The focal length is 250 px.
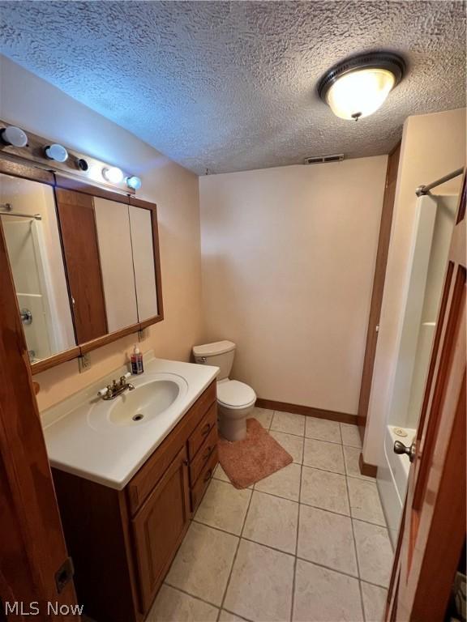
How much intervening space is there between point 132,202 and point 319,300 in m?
1.65

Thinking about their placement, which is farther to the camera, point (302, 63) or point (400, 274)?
point (400, 274)

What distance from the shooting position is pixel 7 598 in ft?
1.78

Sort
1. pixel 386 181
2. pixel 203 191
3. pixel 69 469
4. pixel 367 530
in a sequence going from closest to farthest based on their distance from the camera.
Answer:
pixel 69 469, pixel 367 530, pixel 386 181, pixel 203 191

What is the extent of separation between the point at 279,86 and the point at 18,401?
4.77ft

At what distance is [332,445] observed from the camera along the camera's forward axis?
2.15m

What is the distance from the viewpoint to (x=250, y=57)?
3.07ft

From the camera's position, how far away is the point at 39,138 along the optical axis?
1024 millimetres

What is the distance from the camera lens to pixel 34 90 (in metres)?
1.02

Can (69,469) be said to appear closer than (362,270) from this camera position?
Yes

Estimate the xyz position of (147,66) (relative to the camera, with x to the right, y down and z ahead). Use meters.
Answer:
(-0.34, -0.95, 0.98)

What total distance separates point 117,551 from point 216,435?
868 mm

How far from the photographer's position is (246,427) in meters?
2.29

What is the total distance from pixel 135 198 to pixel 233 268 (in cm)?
109

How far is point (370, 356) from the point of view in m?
1.99

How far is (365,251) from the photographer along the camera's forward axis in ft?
6.68

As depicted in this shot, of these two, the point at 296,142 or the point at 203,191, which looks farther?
the point at 203,191

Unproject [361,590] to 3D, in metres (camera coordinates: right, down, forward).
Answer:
(0.62, 1.36, 1.23)

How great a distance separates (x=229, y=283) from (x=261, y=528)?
6.04 feet

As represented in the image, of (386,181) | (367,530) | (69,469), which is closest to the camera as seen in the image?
(69,469)

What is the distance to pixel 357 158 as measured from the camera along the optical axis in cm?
191

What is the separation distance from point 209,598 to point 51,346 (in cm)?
140

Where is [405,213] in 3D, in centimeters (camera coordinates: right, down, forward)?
(102, -58, 149)
